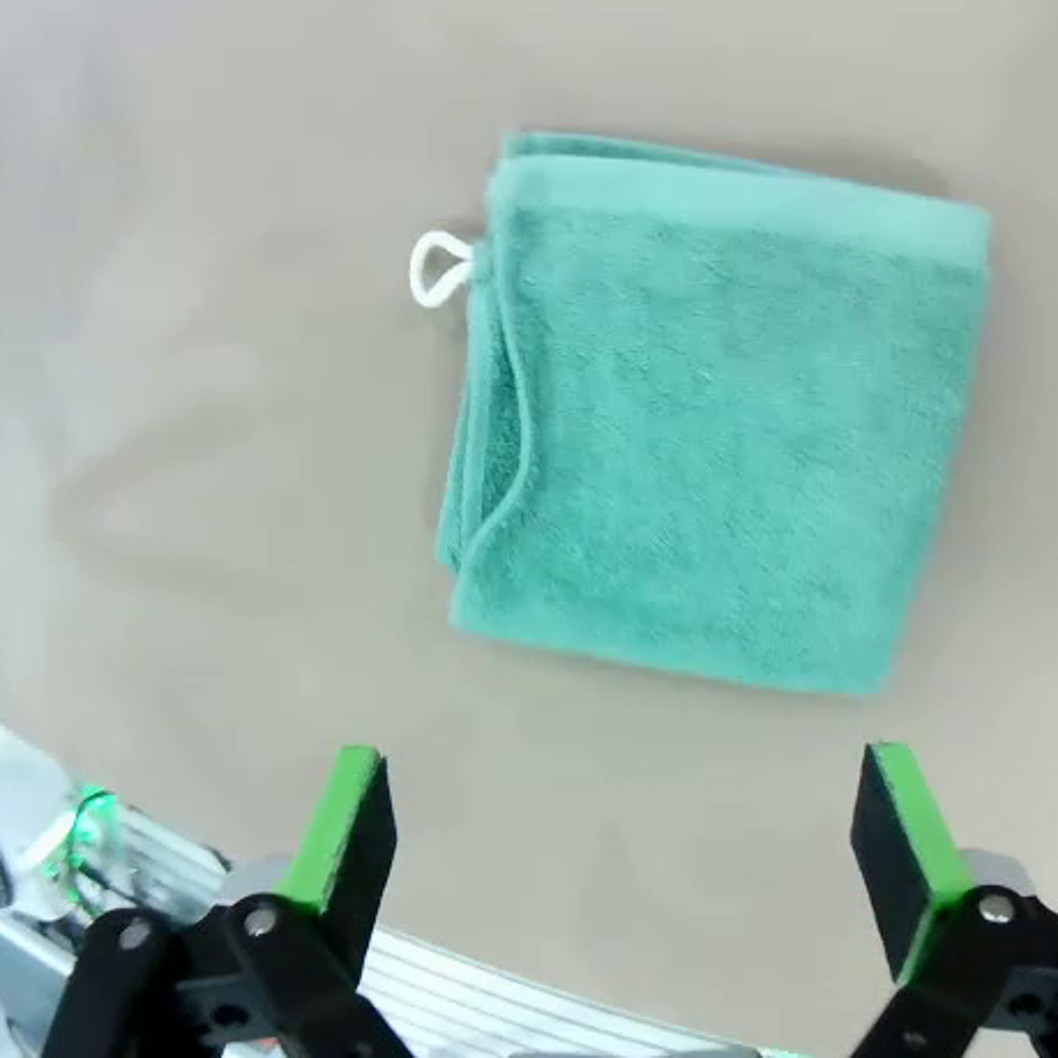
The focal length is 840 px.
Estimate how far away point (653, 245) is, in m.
0.259
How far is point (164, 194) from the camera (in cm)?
31.9
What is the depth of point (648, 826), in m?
0.363
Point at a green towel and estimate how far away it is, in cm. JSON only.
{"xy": [720, 360], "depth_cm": 26.9}
